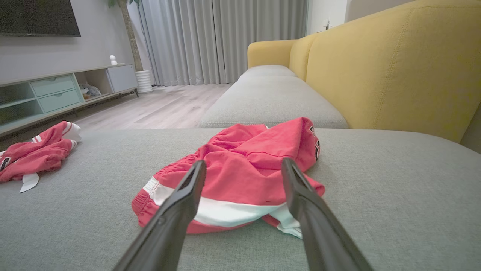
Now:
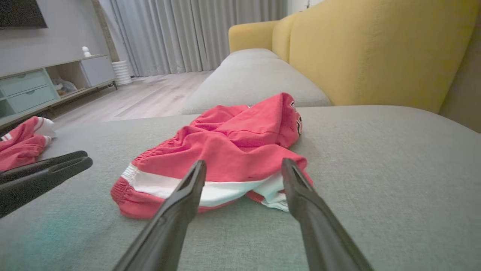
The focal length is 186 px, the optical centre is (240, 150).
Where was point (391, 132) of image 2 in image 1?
[410, 162]
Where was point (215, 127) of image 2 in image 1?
[234, 146]
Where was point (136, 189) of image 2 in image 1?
[156, 202]
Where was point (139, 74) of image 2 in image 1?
[159, 83]
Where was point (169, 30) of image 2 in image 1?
[191, 44]
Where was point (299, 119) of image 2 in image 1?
[317, 143]
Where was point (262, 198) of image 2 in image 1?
[278, 223]
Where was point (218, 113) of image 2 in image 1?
[237, 131]
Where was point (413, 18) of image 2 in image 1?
[435, 47]
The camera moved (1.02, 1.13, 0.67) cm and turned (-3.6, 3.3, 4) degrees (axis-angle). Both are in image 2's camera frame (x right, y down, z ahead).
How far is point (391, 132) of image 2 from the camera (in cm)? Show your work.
Match in image 1: (410, 162)
Lens distortion: too large to triangulate
Estimated depth ≈ 31.8 cm
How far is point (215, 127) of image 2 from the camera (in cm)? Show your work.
Match in image 1: (234, 146)
Lens distortion: small
With the camera's turn undone = (234, 146) rotated by (3.6, -3.3, -4) degrees = (223, 135)
Parallax in x = 223 − 215 = 8 px, too small to triangulate
Estimated depth ≈ 28.3 cm
